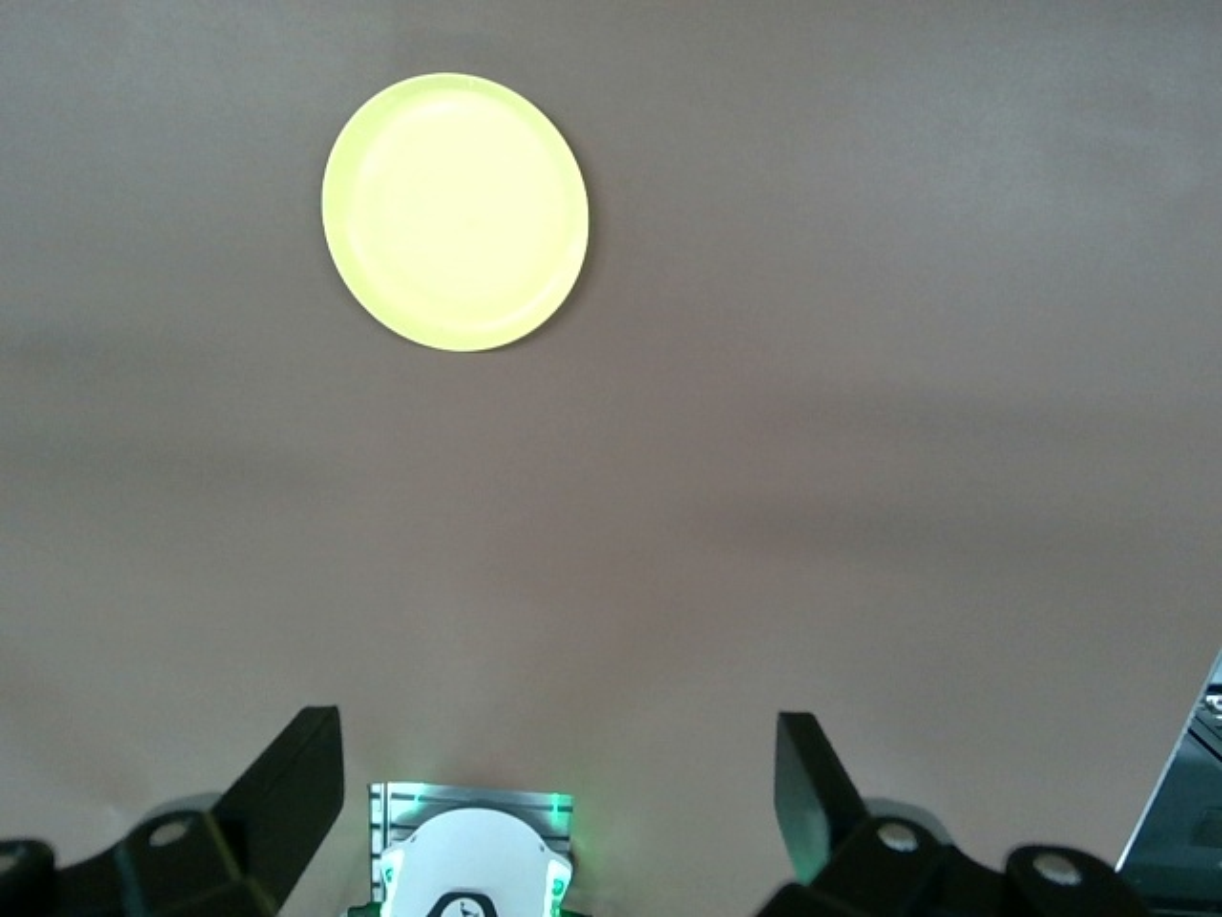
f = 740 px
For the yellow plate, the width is 7.3 in.
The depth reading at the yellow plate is 20.7 in.
